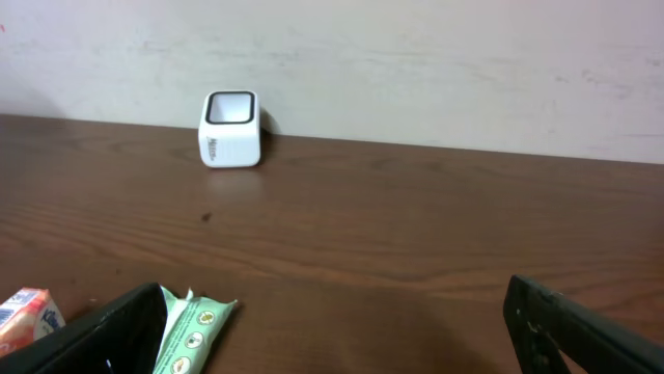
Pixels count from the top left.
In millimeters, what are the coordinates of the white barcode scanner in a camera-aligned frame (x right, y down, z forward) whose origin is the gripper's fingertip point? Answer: -143, -118, 393
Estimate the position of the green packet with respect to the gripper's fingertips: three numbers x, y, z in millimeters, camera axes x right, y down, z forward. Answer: -100, 63, 162
